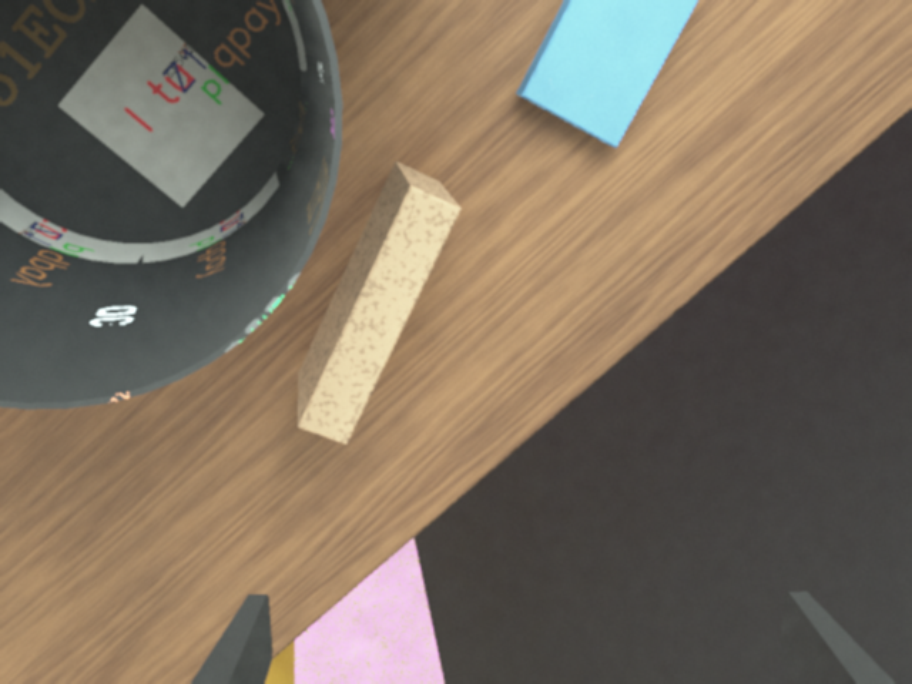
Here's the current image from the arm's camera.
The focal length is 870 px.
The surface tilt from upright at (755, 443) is 0 degrees.
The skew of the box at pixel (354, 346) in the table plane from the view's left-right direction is 64 degrees.
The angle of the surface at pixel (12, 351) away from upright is 1 degree.
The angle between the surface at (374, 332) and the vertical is 90 degrees.
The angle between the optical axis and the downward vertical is 23 degrees.
